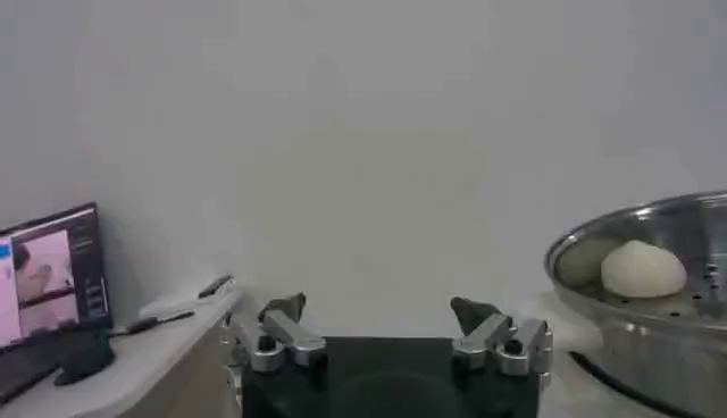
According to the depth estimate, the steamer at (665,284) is 14.8 inches from the camera.
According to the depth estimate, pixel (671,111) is 23.9 inches from the camera.
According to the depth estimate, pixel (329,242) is 29.4 inches from the camera.
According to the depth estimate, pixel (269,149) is 28.9 inches from the camera.
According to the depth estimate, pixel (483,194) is 27.3 inches from the camera.
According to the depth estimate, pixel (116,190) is 30.9 inches from the camera.
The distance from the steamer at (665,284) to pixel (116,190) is 36.5 inches.
